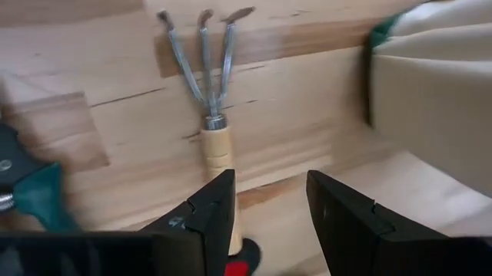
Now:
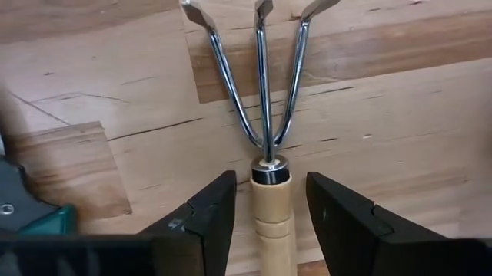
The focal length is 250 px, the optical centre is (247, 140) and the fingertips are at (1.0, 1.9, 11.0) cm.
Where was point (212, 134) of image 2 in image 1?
[171, 99]
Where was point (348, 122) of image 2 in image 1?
[261, 89]
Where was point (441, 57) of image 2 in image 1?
[312, 48]
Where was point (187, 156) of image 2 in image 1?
[153, 117]
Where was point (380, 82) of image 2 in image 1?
[278, 63]
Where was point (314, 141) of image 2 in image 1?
[241, 102]
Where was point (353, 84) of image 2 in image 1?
[262, 64]
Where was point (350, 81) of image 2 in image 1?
[261, 62]
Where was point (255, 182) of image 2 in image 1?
[203, 130]
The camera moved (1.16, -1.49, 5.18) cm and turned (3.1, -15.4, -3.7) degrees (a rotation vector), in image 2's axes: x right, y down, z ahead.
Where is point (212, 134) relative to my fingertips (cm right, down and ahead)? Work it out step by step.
Same point in image 1: (171, 99)
Lens distortion: small
Corrected for the turn = (171, 99) rotated by (-3.1, 15.4, 3.7) degrees = (243, 112)
Shift in x = 243 - 212 = 31 px
Pixels from centre = 243 - 247 = -4 px
Depth = (focal length · move right - pixels from centre · move ahead) / shift = (250 · 1.16 - (-4) · 5.18) / 31 = (290 - (-20.72)) / 31 = 310.72 / 31 = 10.0 cm
Right of the camera = (x - centre x) · depth / focal length = (212 - 247) · 10.0 / 250 = -1.4 cm
Down from the camera = (y - centre y) · depth / focal length = (134 - 140) · 10.0 / 250 = -0.2 cm
Offset = (right, down, depth) - fingertips = (-1.4, -0.2, 10.0) - (1.0, 1.9, 11.0) = (-2.4, -2.1, -1.0) cm
Between the fingers? no
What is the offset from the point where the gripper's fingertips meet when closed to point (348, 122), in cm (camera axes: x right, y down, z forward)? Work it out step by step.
Same point in image 1: (261, 89)
Lens distortion: small
Corrected for the turn = (261, 89) rotated by (-3.1, 15.4, 3.7) degrees = (334, 104)
Shift in y = 104 - 122 = -18 px
Pixels from centre = 104 - 140 = -36 px
Depth = (focal length · move down - pixels from centre · move ahead) / shift = (250 · (-1.49) - (-36) · 5.18) / (-18) = (-372.5 - (-186.48)) / (-18) = -186.02 / (-18) = 10.3 cm
Right of the camera = (x - centre x) · depth / focal length = (348 - 247) · 10.3 / 250 = 4.2 cm
Down from the camera = (y - centre y) · depth / focal length = (122 - 140) · 10.3 / 250 = -0.7 cm
Offset = (right, down, depth) - fingertips = (4.2, -0.7, 10.3) - (1.0, 1.9, 11.0) = (3.2, -2.6, -0.7) cm
Between the fingers? no
